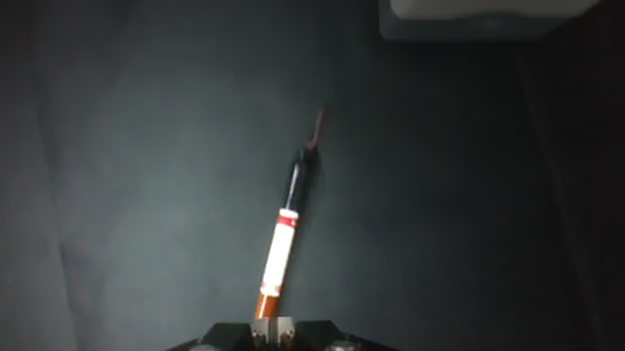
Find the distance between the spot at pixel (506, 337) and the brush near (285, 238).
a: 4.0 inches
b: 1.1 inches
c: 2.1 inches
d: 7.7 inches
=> a
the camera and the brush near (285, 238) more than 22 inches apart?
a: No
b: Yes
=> a
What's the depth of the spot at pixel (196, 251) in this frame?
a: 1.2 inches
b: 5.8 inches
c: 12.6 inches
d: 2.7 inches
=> c
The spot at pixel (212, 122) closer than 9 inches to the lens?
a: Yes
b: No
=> b
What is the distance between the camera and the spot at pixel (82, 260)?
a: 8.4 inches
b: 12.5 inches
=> b
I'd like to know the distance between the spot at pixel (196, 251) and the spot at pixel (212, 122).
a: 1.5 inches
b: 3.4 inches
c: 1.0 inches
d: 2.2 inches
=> d
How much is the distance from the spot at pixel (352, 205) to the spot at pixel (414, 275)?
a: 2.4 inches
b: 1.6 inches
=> b
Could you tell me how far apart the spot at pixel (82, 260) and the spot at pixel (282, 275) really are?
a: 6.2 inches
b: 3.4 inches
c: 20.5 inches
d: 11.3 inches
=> b
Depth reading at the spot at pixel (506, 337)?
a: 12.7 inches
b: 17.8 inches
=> a
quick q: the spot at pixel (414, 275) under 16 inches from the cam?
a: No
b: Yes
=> b
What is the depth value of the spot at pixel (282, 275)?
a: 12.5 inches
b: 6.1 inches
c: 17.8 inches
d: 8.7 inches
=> a
